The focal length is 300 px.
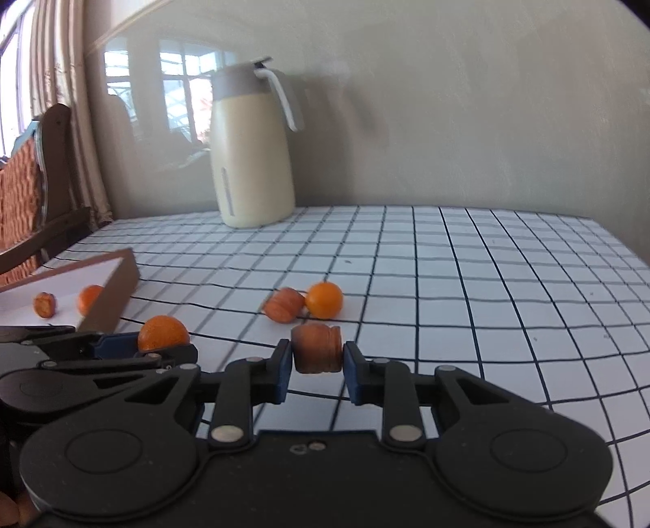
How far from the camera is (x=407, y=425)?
0.06 m

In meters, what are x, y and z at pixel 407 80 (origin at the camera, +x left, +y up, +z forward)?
(-0.153, 0.339, 0.428)

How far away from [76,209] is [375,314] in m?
0.85

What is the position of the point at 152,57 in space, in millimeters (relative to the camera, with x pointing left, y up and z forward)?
(399, 525, 502)

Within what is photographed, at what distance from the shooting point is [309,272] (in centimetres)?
33.9

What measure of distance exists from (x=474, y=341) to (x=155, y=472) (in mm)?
227

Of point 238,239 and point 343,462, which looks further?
point 238,239

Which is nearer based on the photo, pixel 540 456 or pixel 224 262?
pixel 540 456

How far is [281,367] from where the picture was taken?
0.346ft

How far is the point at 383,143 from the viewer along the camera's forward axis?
49.6cm

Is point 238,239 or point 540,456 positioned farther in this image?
point 238,239

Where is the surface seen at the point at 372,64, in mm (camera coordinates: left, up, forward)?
(-93, 370, 429)

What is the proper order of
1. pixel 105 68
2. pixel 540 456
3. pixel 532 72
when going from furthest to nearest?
pixel 105 68
pixel 532 72
pixel 540 456

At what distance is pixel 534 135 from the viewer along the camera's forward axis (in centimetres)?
39.9

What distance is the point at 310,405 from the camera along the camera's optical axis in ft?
0.59

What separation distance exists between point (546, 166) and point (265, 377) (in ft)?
1.94

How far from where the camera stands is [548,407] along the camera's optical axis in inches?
5.58

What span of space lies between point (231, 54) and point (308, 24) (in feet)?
0.56

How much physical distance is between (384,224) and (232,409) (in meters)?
0.41

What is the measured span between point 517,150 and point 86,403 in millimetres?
623

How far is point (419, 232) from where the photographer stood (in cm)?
40.4

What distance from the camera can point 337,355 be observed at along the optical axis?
13.6cm

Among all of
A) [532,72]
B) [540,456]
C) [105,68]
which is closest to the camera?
[540,456]
